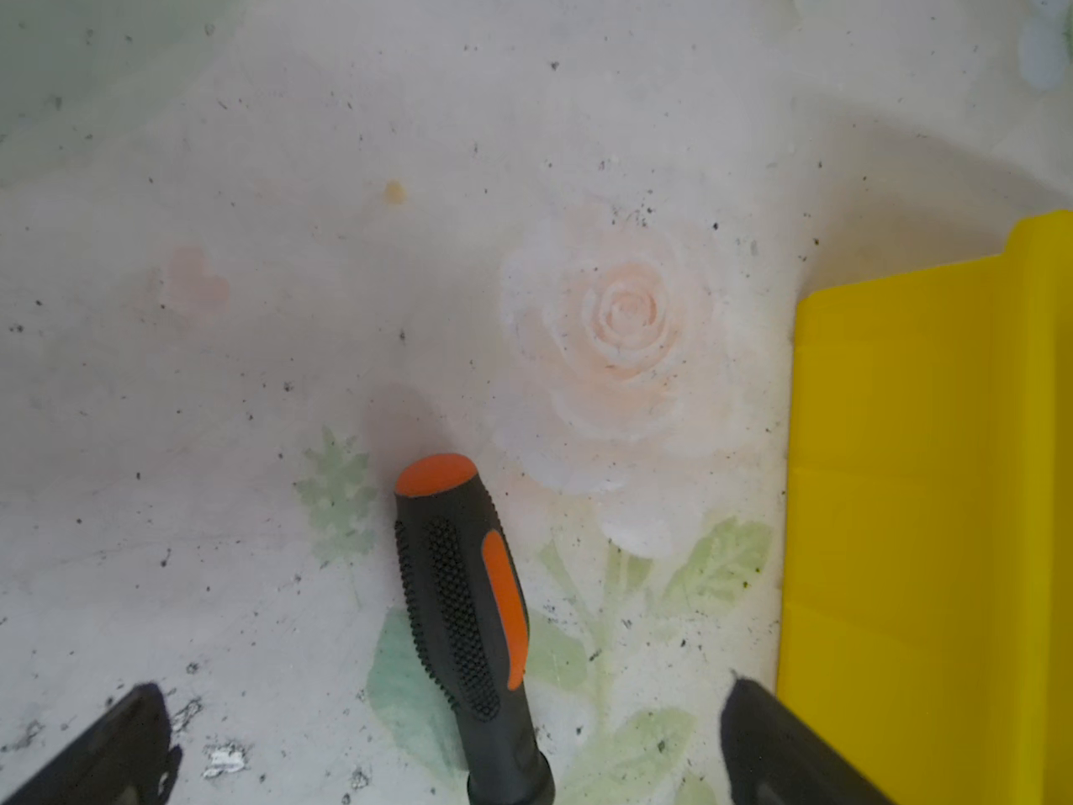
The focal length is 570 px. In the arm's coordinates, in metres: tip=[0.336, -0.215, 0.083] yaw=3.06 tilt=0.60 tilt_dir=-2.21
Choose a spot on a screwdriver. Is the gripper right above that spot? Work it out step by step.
Screwdriver: at (462, 600)
Going straight down, the gripper lands at: (362, 601)
Error right in the image ~ 0.020 m
Error up in the image ~ 0.007 m
Image right, in the arm's axes = (cos(yaw), sin(yaw)) = (cos(3.06), sin(3.06)) = (-0.997, 0.082)
Image up, in the arm's axes = (-sin(yaw), cos(yaw)) = (-0.082, -0.997)
Move = error right * image right + error up * image up = 0.020 * (-0.997, 0.082) + 0.007 * (-0.082, -0.997) = (-0.021, -0.005) m
New position = tip + move = (0.336, -0.215) + (-0.021, -0.005) = (0.315, -0.220) m
Length of the move = sqrt((-0.021)**2 + (-0.005)**2) = 0.022 m
Lined up (within 0.02 m)? 0.022 >= 0.02, so no
